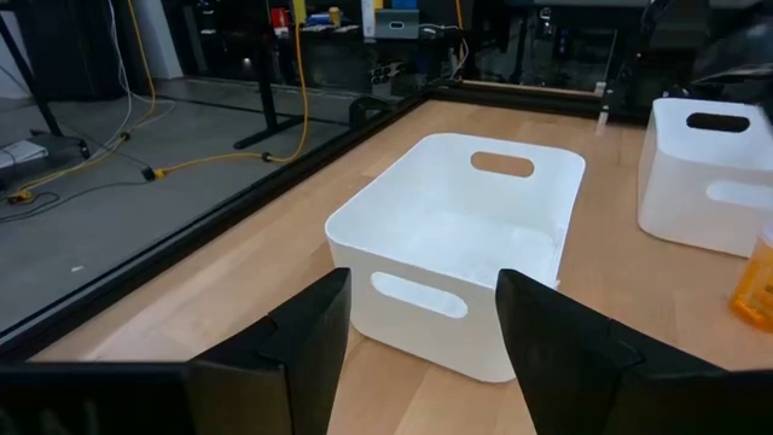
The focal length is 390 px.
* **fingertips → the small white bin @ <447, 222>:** 27.8 cm
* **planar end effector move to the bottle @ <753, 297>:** 23.8 cm to the right, 8.5 cm down
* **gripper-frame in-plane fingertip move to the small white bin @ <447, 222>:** 4.5 cm to the right, 7.7 cm down
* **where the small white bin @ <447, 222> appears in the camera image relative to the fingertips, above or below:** above
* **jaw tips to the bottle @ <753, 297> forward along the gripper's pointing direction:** 13.6 cm
